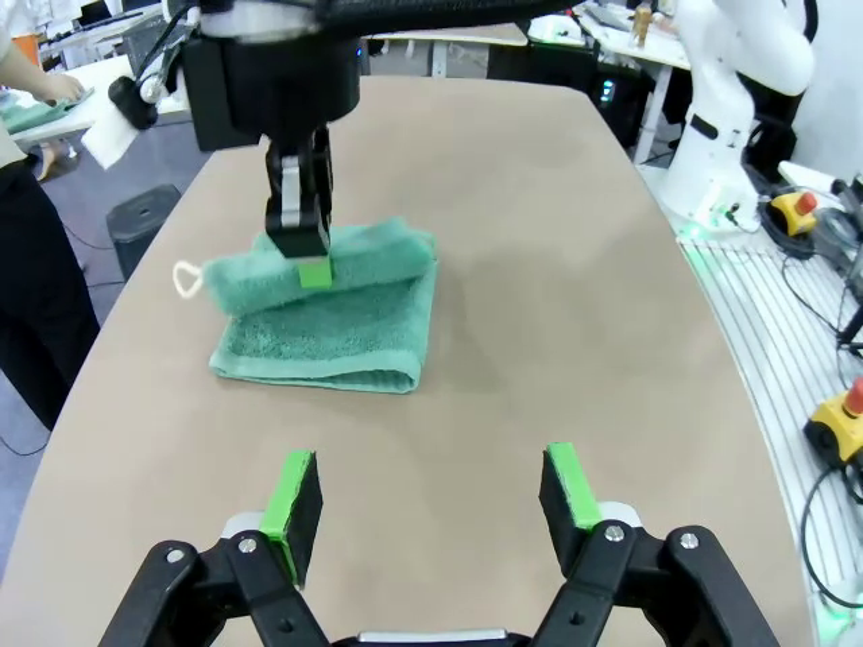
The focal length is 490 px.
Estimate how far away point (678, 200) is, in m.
0.78
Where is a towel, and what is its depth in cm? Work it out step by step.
Position in the image: (355, 336)
Endpoints: (220, 306), (430, 306)
Size in the image = 430 − 220 = 210 px
True size ≈ 17.0 cm
Depth = focal length × true size / size in the image = 490 × 17.0 / 210 = 39.7 cm
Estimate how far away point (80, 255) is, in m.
1.85
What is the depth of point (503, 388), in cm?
37.0
